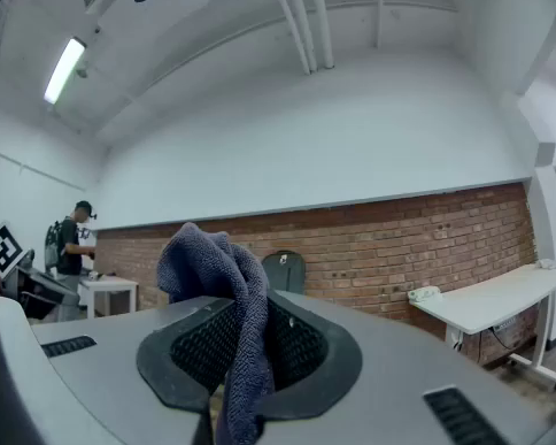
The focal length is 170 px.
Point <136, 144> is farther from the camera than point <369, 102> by 0.8 m.
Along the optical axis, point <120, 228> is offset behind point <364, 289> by 0.7 m.
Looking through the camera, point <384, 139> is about 1.1 m away.
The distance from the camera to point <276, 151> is 1.3 m.
